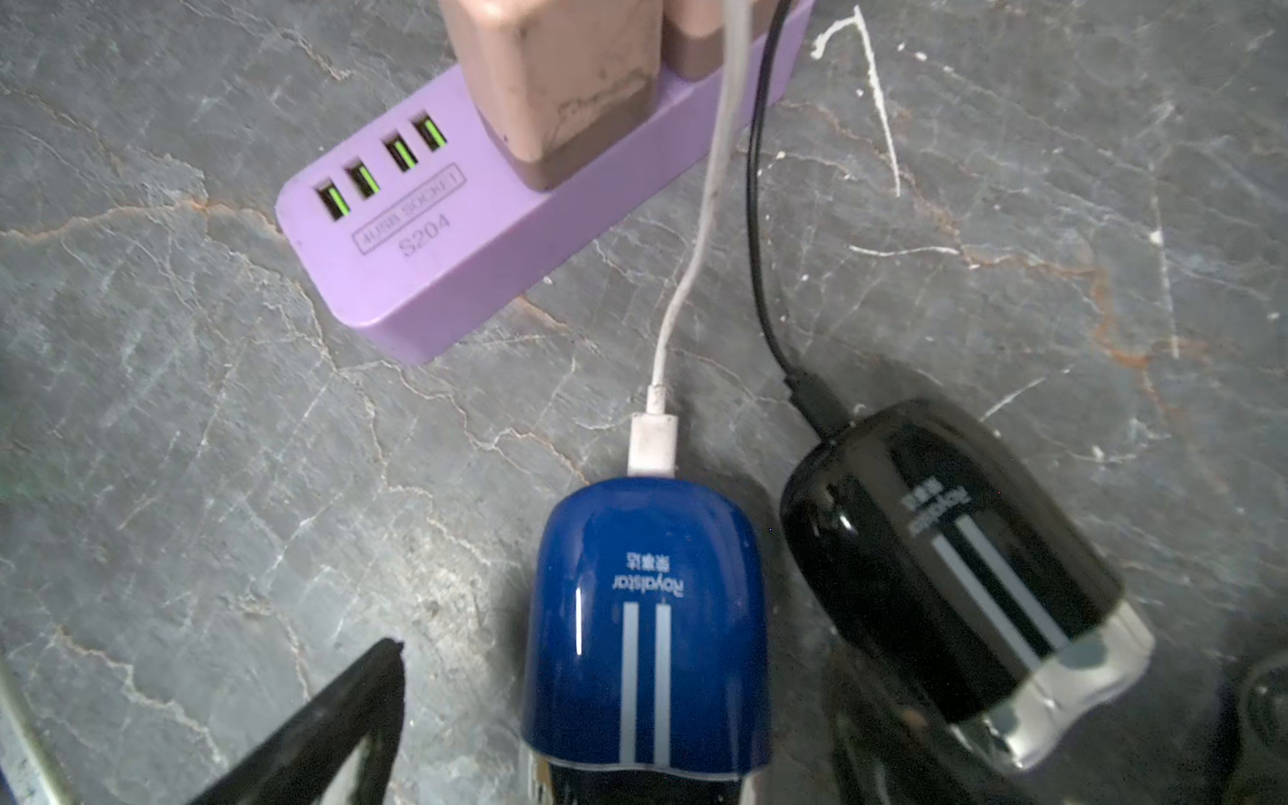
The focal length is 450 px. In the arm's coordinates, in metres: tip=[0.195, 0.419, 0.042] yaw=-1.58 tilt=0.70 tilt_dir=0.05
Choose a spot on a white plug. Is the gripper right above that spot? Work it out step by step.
White plug: pixel (653, 443)
Where the gripper would land: (623, 660)
Error right in the picture ≈ 0.007 m
Error up in the picture ≈ 0.047 m
Picture right, in the arm's axes = (cos(yaw), sin(yaw)) = (cos(-1.58), sin(-1.58)) = (-0.009, -1.000)
Picture up, in the arm's axes = (-sin(yaw), cos(yaw)) = (1.000, -0.009)
Move = error right × picture right + error up × picture up = 0.007 × (-0.009, -1.000) + 0.047 × (1.000, -0.009) = (0.047, -0.007) m
Target = tip + move = (0.195, 0.419) + (0.047, -0.007) = (0.242, 0.412) m
Distance to move = √(0.047² + (-0.007)²) = 0.048 m
Lined up (within 0.02 m)? 0.048 ≥ 0.02, so no
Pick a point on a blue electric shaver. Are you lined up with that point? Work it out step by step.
Blue electric shaver: pixel (644, 626)
Where the gripper would land: (623, 660)
Error right in the picture ≈ 0.005 m
Error up in the picture ≈ 0.008 m
Picture right, in the arm's axes = (cos(yaw), sin(yaw)) = (cos(-1.58), sin(-1.58)) = (-0.009, -1.000)
Picture up, in the arm's axes = (-sin(yaw), cos(yaw)) = (1.000, -0.009)
Move = error right × picture right + error up × picture up = 0.005 × (-0.009, -1.000) + 0.008 × (1.000, -0.009) = (0.008, -0.005) m
Target = tip + move = (0.195, 0.419) + (0.008, -0.005) = (0.203, 0.414) m
Distance to move = √(0.008² + (-0.005)²) = 0.009 m
Lined up (within 0.02 m)? 0.009 < 0.02, so yes
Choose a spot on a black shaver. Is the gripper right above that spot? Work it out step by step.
Black shaver: pixel (954, 579)
Where the gripper would land: (623, 660)
Error right in the picture ≈ 0.066 m
Error up in the picture ≈ 0.018 m
Picture right, in the arm's axes = (cos(yaw), sin(yaw)) = (cos(-1.58), sin(-1.58)) = (-0.009, -1.000)
Picture up, in the arm's axes = (-sin(yaw), cos(yaw)) = (1.000, -0.009)
Move = error right × picture right + error up × picture up = 0.066 × (-0.009, -1.000) + 0.018 × (1.000, -0.009) = (0.017, -0.066) m
Target = tip + move = (0.195, 0.419) + (0.017, -0.066) = (0.212, 0.353) m
Distance to move = √(0.017² + (-0.066)²) = 0.068 m
Lined up (within 0.02 m)? 0.068 ≥ 0.02, so no
